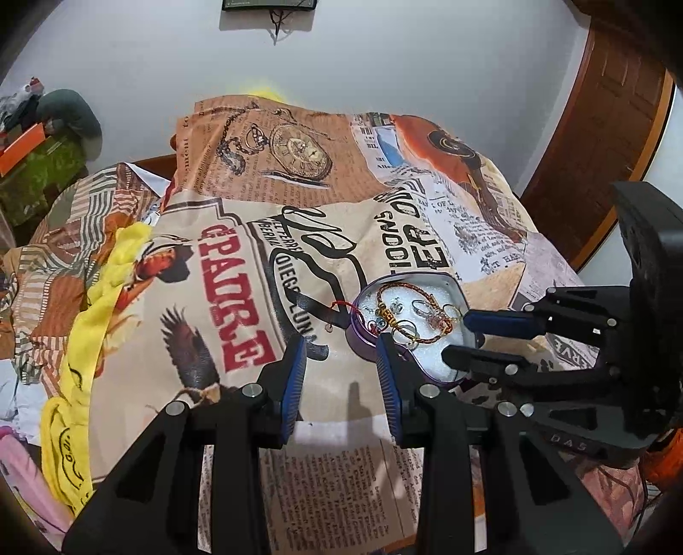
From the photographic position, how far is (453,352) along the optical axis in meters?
0.144

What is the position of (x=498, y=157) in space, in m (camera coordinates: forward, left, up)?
(1.575, -1.170, 0.885)

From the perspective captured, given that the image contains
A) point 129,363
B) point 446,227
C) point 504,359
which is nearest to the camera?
point 504,359

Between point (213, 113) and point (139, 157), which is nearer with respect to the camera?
point (213, 113)

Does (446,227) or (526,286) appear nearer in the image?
(526,286)

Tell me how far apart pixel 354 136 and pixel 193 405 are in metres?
0.645

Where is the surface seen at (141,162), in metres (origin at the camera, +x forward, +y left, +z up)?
(0.544, 0.587, 0.327)

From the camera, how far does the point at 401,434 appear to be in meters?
0.066

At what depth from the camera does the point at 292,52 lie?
858 mm

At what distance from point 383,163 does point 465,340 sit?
480mm

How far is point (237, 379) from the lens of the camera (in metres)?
0.152

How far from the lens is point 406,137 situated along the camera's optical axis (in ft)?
2.013

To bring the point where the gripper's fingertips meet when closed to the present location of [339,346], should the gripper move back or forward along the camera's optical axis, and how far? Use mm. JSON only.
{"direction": "forward", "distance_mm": 66}

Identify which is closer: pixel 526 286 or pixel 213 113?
pixel 526 286

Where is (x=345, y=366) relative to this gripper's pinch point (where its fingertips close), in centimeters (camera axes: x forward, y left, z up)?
(5.5, -0.2, -3.3)

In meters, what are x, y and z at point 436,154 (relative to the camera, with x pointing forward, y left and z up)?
(0.578, -0.236, 0.301)

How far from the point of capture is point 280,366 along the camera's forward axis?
0.094 meters

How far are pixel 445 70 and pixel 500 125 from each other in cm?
61.9

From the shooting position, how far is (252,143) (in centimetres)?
38.3

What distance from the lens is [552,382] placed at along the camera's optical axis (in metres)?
0.084

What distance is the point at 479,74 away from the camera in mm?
1053

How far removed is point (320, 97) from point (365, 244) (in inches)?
46.63

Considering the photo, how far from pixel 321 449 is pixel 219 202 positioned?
0.343 metres

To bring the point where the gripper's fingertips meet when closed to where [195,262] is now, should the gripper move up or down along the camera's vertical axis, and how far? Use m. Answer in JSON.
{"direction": "up", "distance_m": 0.045}

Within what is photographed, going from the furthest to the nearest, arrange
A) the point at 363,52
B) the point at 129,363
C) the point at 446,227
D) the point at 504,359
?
1. the point at 363,52
2. the point at 446,227
3. the point at 129,363
4. the point at 504,359

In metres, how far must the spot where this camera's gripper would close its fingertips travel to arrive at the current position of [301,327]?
0.073

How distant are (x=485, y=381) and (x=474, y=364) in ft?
0.041
